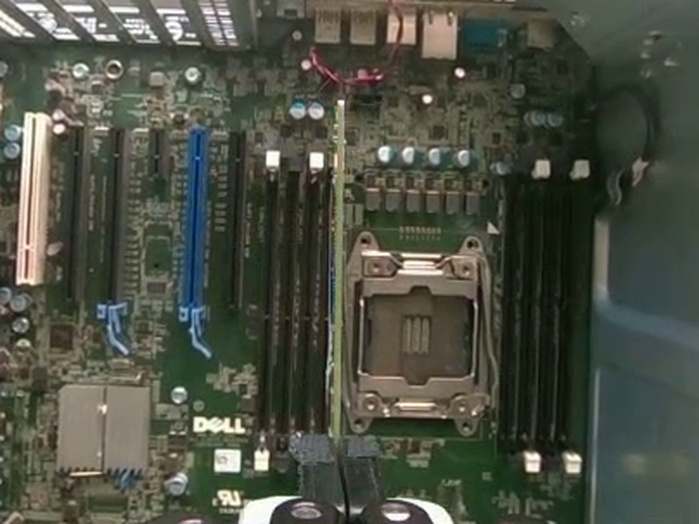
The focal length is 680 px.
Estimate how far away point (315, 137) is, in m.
0.35
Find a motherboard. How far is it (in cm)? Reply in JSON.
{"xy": [274, 255], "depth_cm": 34.8}
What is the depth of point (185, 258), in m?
0.34
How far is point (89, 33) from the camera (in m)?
0.34
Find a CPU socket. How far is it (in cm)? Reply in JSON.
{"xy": [419, 358], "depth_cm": 34.9}
